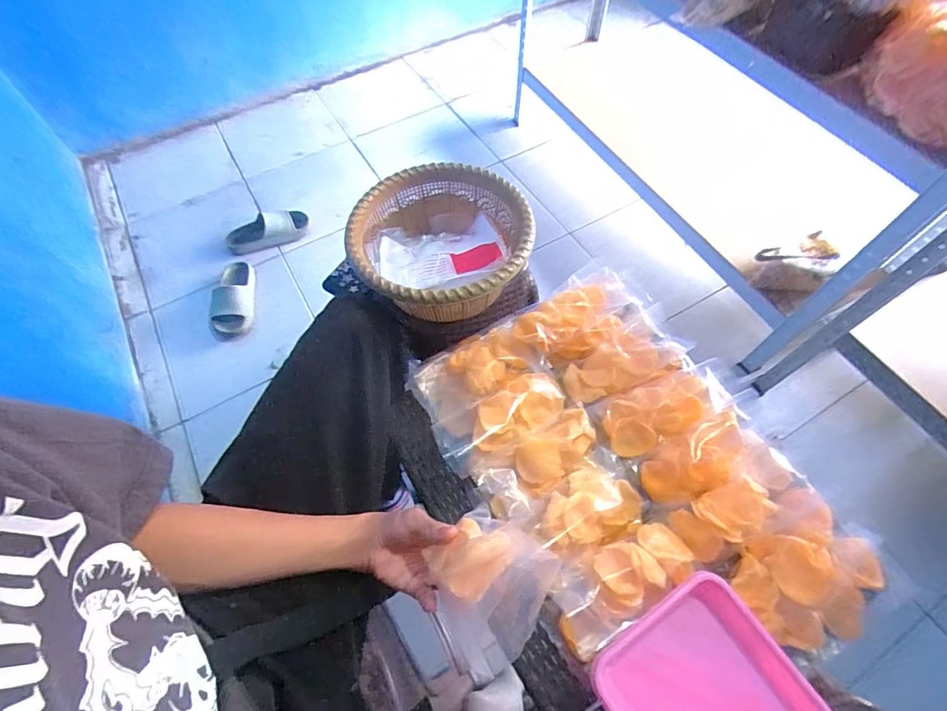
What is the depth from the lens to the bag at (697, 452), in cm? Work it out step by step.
Edges: (641, 487), (742, 435)
Actual span across the line of sight ≈ 14.2 cm
Span in the image = √((742 − 641)² + (487 − 435)²) = 114 px
Focal length ≈ 450 px
Depth = focal length × actual span / span in the image = 450 × 14.2 / 114 = 56.1 cm
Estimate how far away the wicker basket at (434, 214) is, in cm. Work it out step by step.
Edges: (344, 242), (535, 242)
Actual span across the line of sight ≈ 29.8 cm
Span in the image = 535 − 344 = 191 px
Depth = focal length × actual span / span in the image = 450 × 29.8 / 191 = 70.2 cm
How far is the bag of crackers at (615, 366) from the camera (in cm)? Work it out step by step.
Edges: (563, 388), (675, 343)
Actual span across the line of sight ≈ 17.2 cm
Span in the image = √((675 − 563)² + (388 − 343)²) = 121 px
Depth = focal length × actual span / span in the image = 450 × 17.2 / 121 = 64.0 cm
